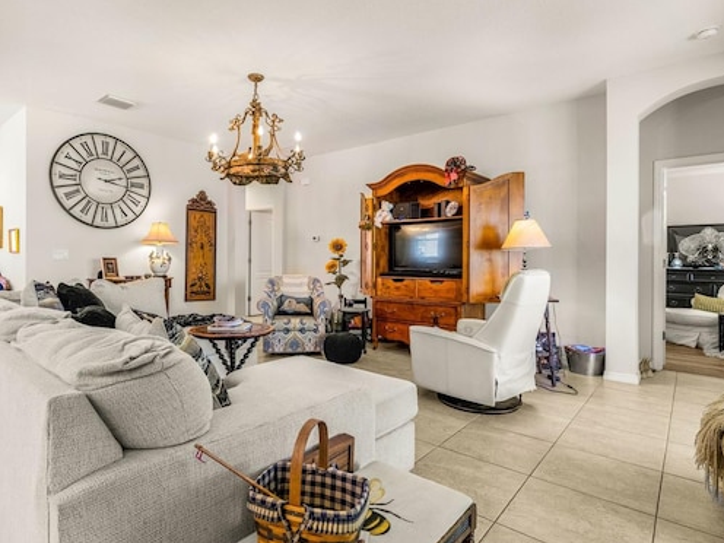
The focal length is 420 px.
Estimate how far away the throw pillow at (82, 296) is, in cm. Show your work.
Edge pixels: (57, 298), (98, 298)
Real span ≈ 28.3 cm
Span in pixels = 98 − 57 = 41 px
Depth = focal length × real span ÷ span in pixels = 420 × 28.3 ÷ 41 = 289.9 cm
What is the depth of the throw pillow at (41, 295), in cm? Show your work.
Edge pixels: (20, 302), (62, 306)
Real span ≈ 27.9 cm
Span in pixels = √((62 − 20)² + (306 − 302)²) = 42 px
Depth = focal length × real span ÷ span in pixels = 420 × 27.9 ÷ 42 = 279.0 cm
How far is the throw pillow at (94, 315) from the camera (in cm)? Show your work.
Edge pixels: (72, 315), (116, 320)
Real span ≈ 23.1 cm
Span in pixels = √((116 − 72)² + (320 − 315)²) = 44 px
Depth = focal length × real span ÷ span in pixels = 420 × 23.1 ÷ 44 = 220.5 cm
